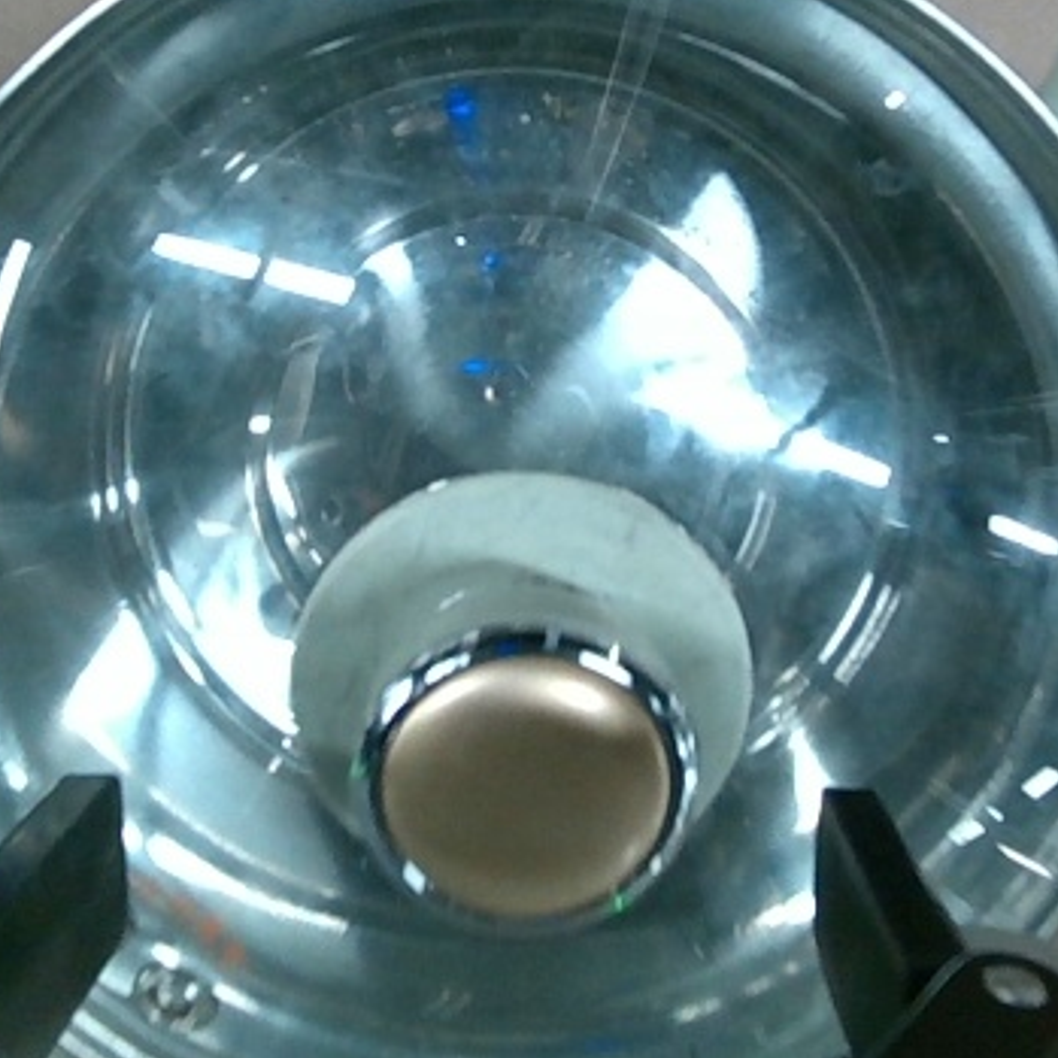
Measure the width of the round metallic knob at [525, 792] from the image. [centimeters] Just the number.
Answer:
3.7
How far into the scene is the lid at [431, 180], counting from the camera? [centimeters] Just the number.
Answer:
24.8
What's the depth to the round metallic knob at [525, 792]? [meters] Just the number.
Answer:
0.147
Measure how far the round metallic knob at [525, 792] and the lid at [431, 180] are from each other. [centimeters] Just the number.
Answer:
14.1
